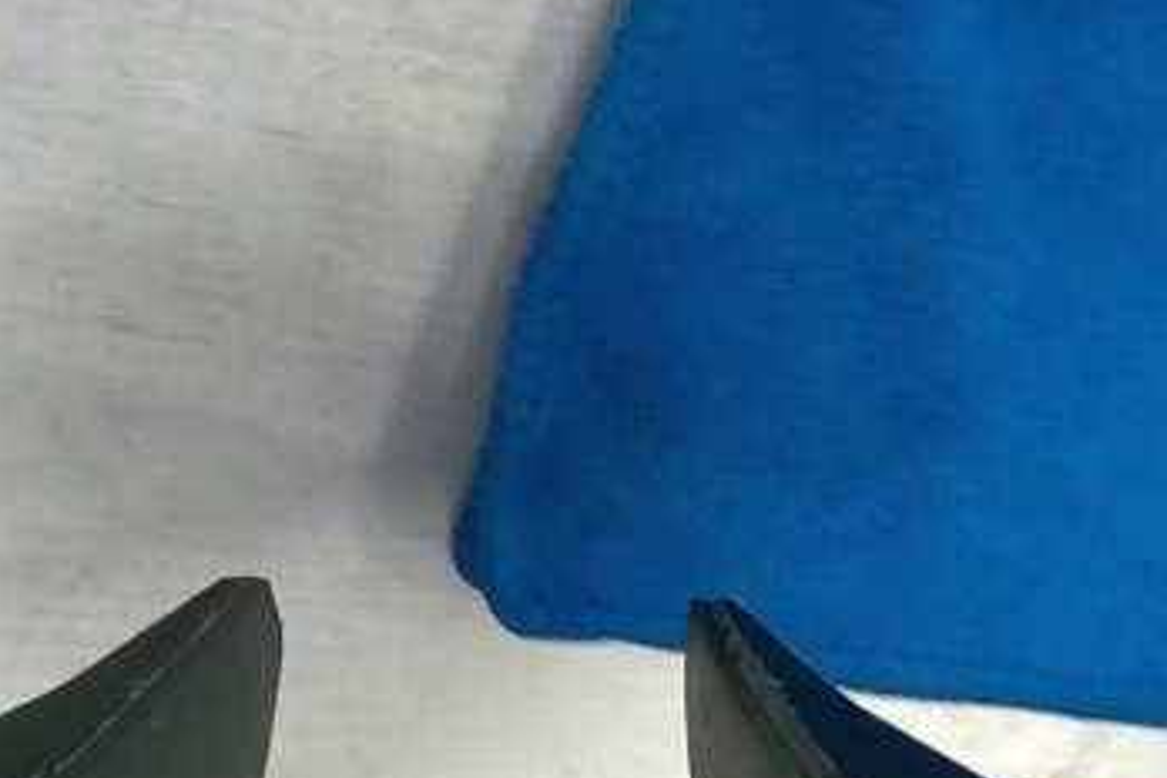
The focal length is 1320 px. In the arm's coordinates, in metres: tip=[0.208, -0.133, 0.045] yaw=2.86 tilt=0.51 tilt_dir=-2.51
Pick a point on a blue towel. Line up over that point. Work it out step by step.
Blue towel: pixel (1058, 286)
Going straight down, the gripper lands at: (406, 488)
Offset right in the picture ≈ 0.093 m
Offset up in the picture ≈ 0.021 m
Picture right, in the arm's axes = (cos(yaw), sin(yaw)) = (cos(2.86), sin(2.86)) = (-0.961, 0.278)
Picture up, in the arm's axes = (-sin(yaw), cos(yaw)) = (-0.278, -0.961)
Move = offset right × picture right + offset up × picture up = 0.093 × (-0.961, 0.278) + 0.021 × (-0.278, -0.961) = (-0.095, 0.006) m
Goal = tip + move = (0.208, -0.133) + (-0.095, 0.006) = (0.113, -0.127) m
Length of the move = √((-0.095)² + 0.006²) = 0.095 m
Already lined up (within 0.02 m)? 0.095 ≥ 0.02, so no
